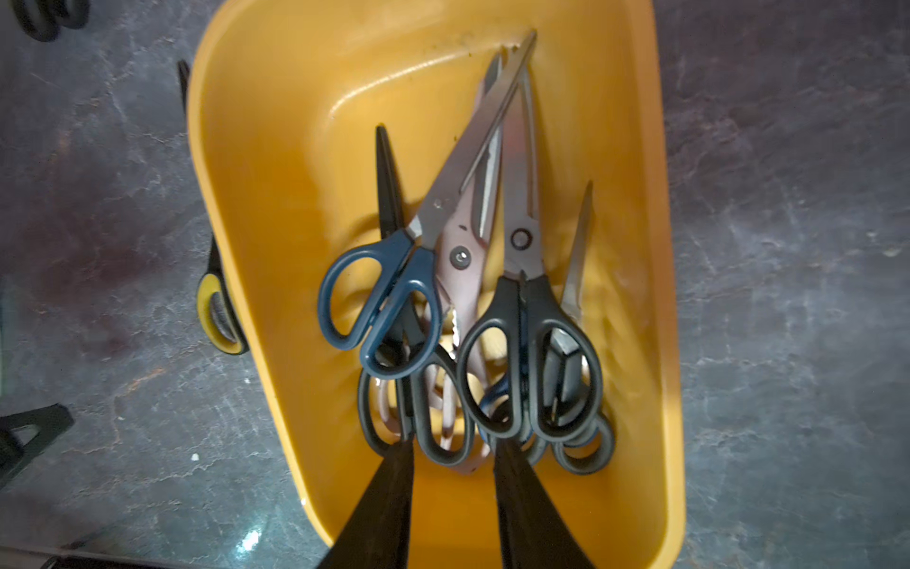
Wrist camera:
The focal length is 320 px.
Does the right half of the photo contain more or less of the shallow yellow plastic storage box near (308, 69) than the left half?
less
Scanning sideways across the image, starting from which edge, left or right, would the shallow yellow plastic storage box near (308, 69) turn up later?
right
